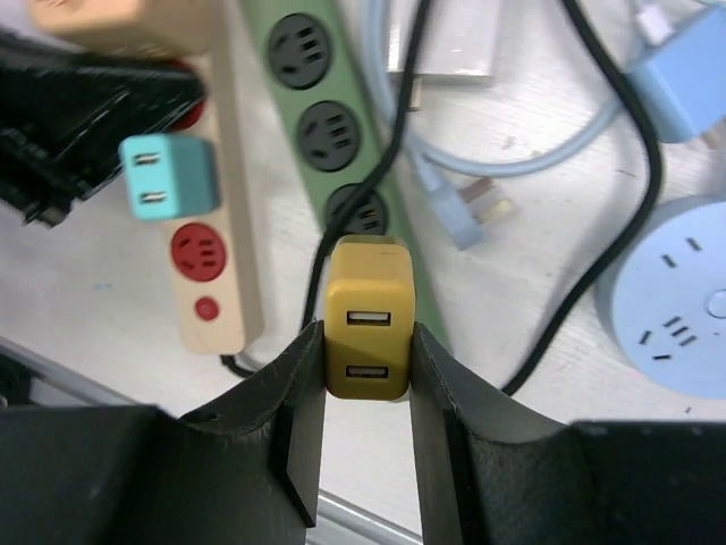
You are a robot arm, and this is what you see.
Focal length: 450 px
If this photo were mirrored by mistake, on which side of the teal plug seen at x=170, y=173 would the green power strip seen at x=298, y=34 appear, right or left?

left

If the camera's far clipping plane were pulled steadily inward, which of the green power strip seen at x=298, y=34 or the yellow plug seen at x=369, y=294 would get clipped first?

the green power strip

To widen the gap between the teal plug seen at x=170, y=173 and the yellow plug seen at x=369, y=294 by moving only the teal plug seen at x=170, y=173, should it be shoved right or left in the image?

left

